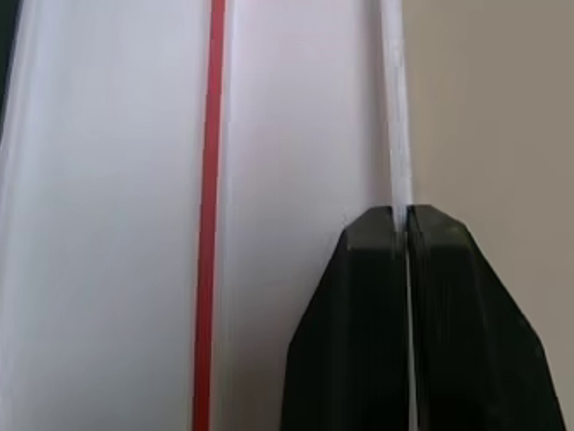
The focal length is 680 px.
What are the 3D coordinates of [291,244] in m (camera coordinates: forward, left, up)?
(0.128, -0.001, -0.005)

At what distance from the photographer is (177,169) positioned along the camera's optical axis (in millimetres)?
135

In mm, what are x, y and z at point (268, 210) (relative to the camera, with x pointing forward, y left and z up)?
(132, 3, 1)

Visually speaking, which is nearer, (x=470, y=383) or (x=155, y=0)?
(x=470, y=383)

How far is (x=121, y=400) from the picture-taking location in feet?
0.406

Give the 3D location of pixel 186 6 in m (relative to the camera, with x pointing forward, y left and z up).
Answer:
(0.144, 0.021, 0.044)

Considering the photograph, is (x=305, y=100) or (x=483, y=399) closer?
(x=483, y=399)

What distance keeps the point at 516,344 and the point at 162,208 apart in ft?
0.248

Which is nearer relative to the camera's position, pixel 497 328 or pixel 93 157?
pixel 497 328

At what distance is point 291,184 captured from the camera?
5.21 inches

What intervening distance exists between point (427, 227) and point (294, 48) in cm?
5.8

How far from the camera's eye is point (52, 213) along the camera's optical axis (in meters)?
0.138

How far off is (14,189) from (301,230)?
0.192ft

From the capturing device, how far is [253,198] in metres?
0.133

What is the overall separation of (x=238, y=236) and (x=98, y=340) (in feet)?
0.104

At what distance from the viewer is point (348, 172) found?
0.429 feet

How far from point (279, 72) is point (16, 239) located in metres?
0.061

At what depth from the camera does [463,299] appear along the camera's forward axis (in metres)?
0.086

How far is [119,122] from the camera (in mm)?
140

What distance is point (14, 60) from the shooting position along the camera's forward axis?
5.81 inches

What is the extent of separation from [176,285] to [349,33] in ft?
0.202
